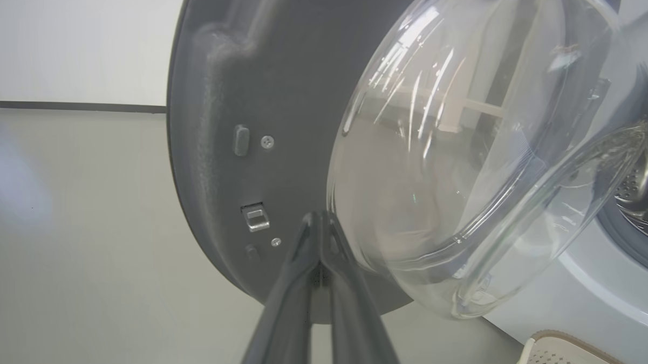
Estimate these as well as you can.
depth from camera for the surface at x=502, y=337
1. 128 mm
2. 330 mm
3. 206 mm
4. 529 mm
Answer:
4
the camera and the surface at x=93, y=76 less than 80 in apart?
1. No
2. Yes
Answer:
2
